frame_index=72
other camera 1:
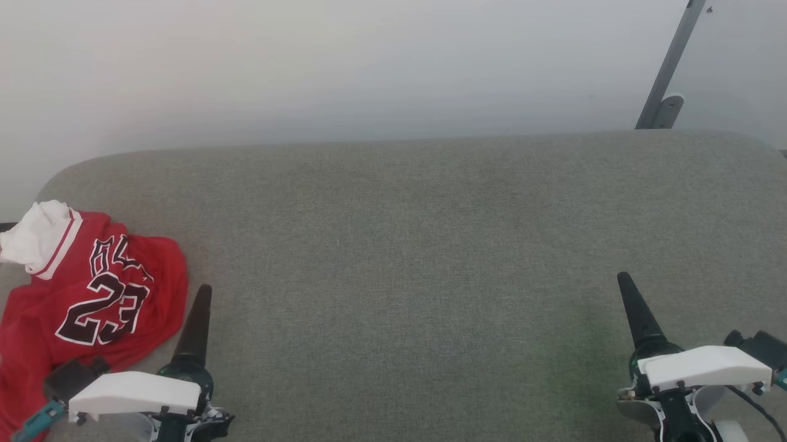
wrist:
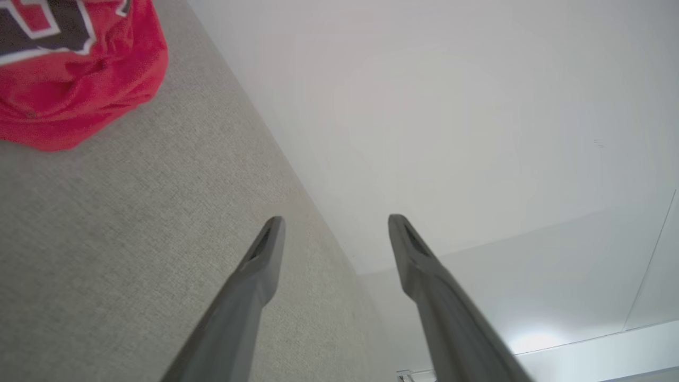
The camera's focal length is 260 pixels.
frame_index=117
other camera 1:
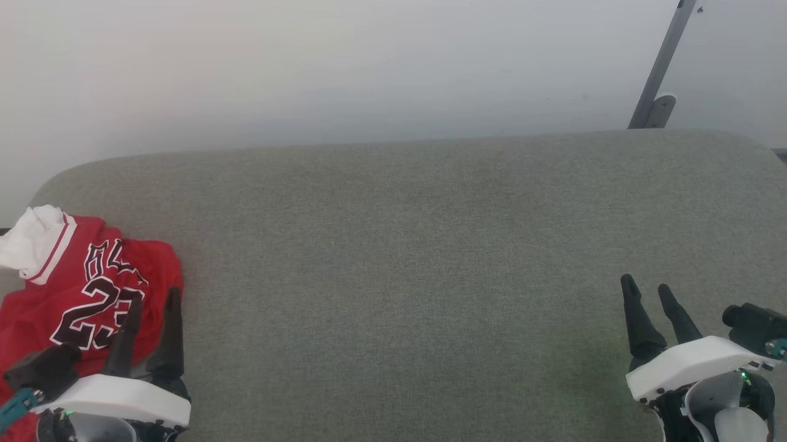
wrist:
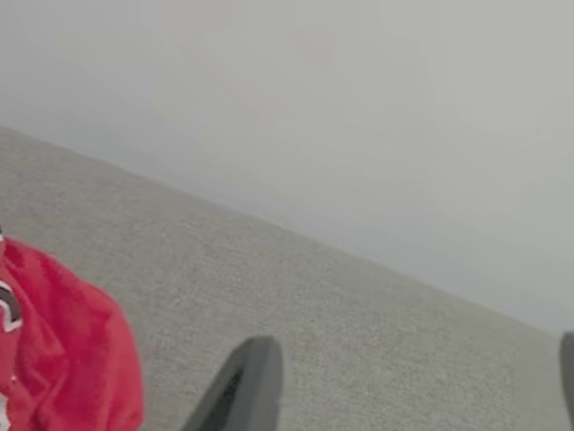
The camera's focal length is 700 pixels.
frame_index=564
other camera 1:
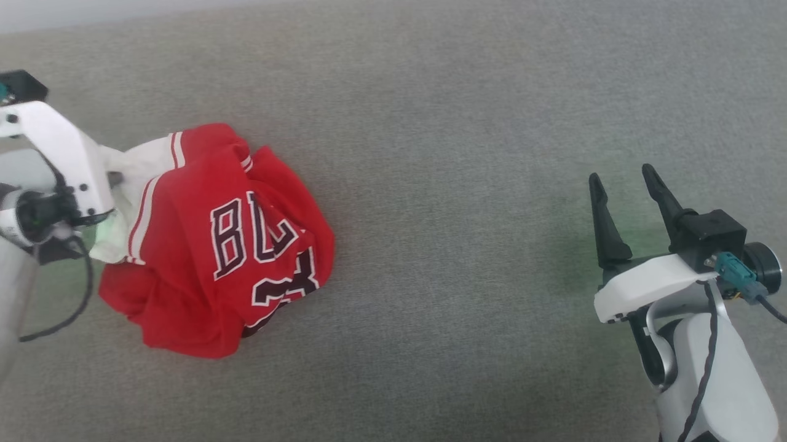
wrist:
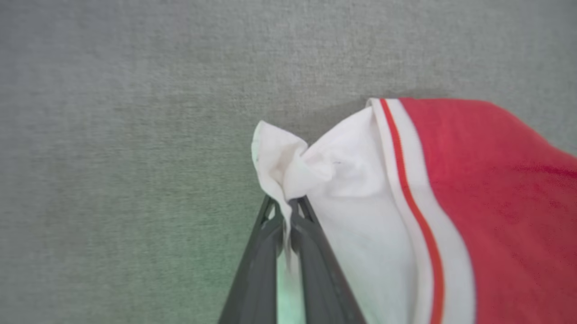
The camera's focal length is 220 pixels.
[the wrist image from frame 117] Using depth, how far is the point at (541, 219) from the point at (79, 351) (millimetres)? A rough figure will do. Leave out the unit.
465
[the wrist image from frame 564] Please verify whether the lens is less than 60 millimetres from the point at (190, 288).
no
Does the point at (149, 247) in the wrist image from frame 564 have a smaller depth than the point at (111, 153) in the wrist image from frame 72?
yes
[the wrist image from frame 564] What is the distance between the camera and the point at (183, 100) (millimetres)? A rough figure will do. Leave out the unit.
131
